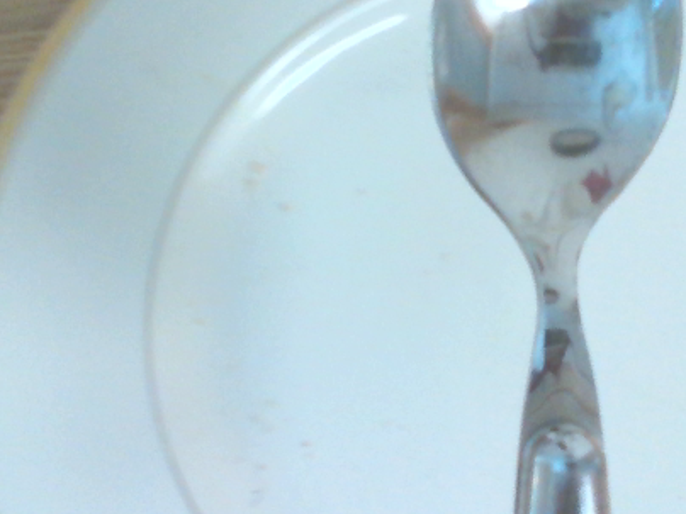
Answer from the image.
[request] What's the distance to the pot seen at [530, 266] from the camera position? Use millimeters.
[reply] Not visible.
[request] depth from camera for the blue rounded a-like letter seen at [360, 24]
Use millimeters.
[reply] Blue rounded a-like letter not found.
[request] Find a plate and give the pixel.
[reply] [298, 324]
[request] Find the depth of the surface at [233, 270]. Use millimeters.
[reply] 252
